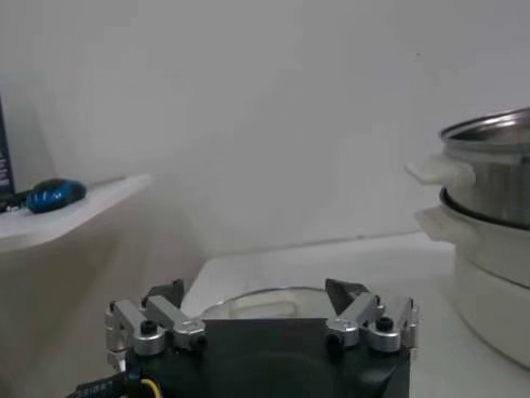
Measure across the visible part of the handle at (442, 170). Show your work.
Physical size ≈ 7.1 cm
Opposite edges: (406, 167), (473, 173)
Apparent size = √((473 − 406)² + (173 − 167)²) = 67 px
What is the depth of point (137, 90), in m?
0.721
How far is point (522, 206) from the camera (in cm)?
29.2
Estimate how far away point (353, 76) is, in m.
0.645
